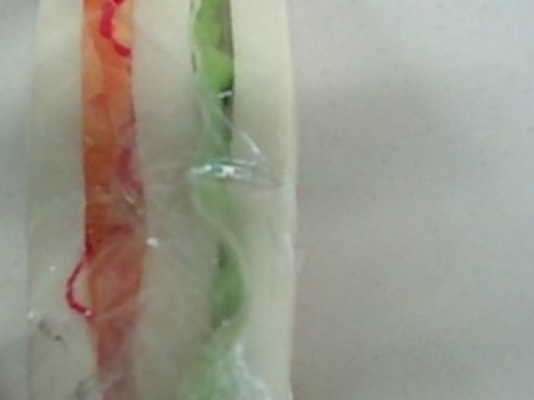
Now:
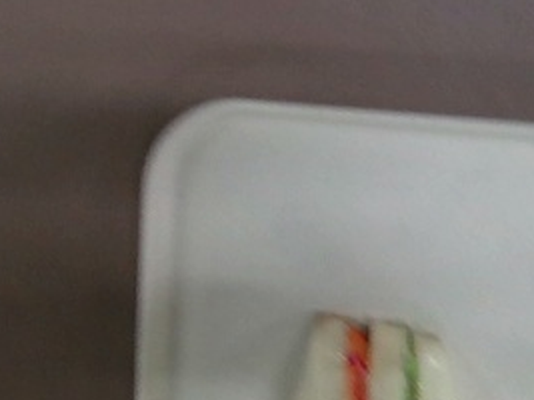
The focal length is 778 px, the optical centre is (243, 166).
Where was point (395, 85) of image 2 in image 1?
out of view
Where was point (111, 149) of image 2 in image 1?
out of view
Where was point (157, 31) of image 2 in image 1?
out of view
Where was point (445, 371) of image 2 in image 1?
out of view
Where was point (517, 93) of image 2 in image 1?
out of view
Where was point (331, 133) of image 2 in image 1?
out of view
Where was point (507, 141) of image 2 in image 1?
out of view
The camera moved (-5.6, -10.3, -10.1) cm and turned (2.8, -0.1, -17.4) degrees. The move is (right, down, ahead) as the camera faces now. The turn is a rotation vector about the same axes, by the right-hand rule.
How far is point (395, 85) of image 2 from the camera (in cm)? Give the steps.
In image 1: out of view, so can't triangulate
Depth by eye ≈ 26.8 cm
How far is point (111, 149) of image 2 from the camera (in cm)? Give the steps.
In image 1: out of view, so can't triangulate
Depth by eye ≈ 28.8 cm
